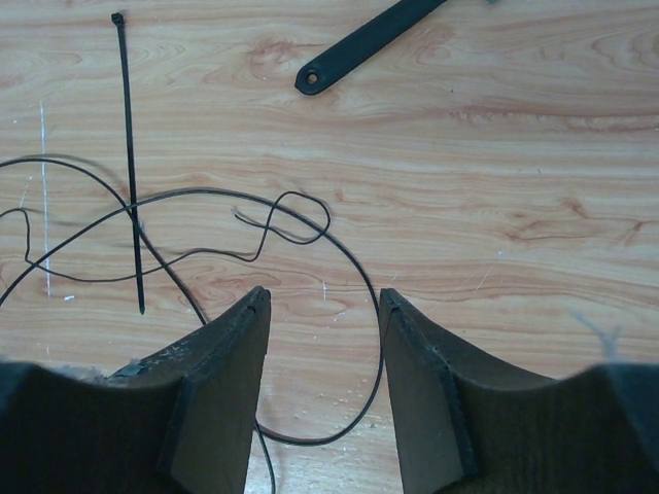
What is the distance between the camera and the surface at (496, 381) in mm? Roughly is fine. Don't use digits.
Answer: sixty-six millimetres
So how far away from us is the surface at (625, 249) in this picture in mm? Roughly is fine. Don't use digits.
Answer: two hundred sixty-two millimetres
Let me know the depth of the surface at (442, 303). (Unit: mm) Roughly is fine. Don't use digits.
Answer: two hundred eighty millimetres
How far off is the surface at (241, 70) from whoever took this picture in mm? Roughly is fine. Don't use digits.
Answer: three hundred fourteen millimetres
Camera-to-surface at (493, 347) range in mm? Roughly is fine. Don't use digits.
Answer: two hundred seventy-two millimetres
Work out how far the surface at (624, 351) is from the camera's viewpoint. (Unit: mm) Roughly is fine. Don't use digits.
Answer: two hundred fifty-nine millimetres
